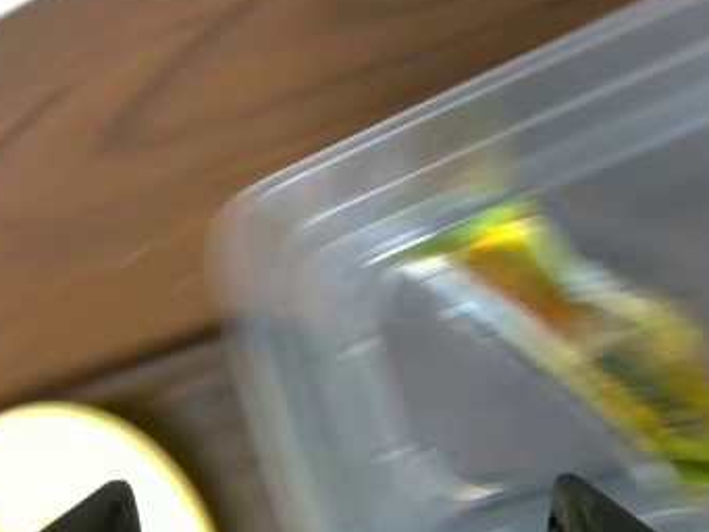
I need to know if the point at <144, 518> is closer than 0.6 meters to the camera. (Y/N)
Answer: Y
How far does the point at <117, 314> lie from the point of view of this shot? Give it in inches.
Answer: Approx. 13.0 inches
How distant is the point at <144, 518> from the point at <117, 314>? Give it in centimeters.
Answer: Approx. 9.9 centimeters
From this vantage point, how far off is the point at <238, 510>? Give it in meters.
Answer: Approx. 0.293 meters
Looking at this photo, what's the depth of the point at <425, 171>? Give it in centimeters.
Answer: Approx. 24.5 centimeters
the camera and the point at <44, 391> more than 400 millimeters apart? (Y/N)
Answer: N
